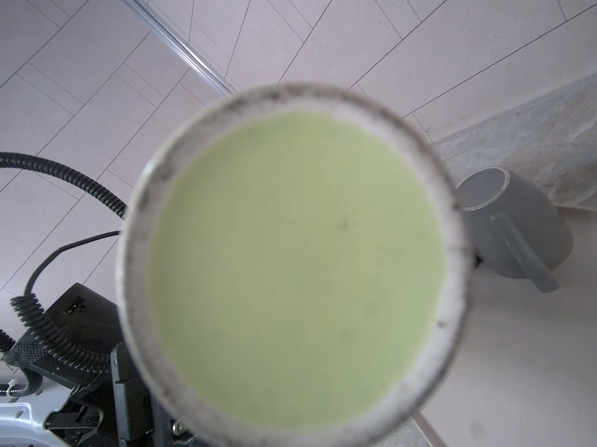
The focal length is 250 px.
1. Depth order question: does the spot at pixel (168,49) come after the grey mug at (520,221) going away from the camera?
yes
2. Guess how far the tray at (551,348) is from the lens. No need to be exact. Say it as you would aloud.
twenty-two centimetres
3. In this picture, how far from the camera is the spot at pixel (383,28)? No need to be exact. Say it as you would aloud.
forty-seven centimetres
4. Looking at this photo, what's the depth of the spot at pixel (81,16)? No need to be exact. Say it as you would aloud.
sixty-seven centimetres
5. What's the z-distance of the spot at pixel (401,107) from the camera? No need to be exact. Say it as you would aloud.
fifty-seven centimetres
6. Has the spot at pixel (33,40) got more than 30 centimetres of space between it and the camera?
yes
